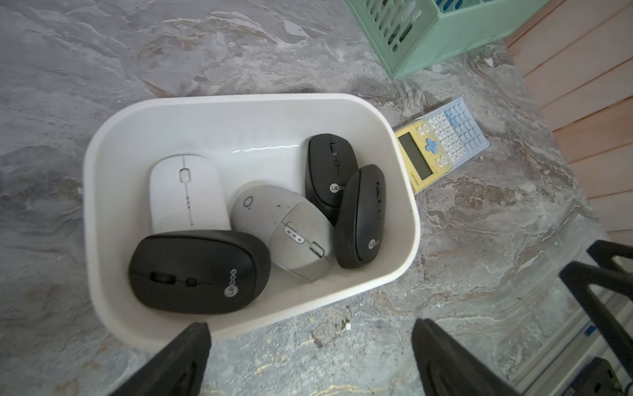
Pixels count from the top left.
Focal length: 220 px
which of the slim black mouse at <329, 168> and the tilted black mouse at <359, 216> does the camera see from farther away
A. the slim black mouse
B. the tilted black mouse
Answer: A
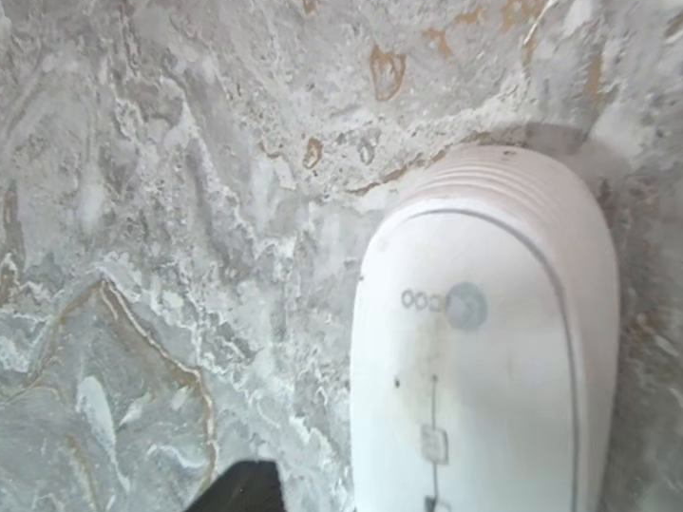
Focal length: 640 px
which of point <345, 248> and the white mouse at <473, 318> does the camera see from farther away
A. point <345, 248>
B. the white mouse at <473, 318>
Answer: A
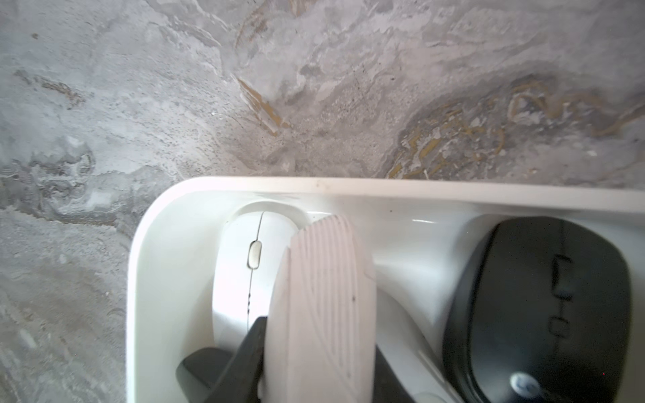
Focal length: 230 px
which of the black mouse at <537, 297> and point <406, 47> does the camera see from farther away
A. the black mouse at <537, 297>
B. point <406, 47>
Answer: B
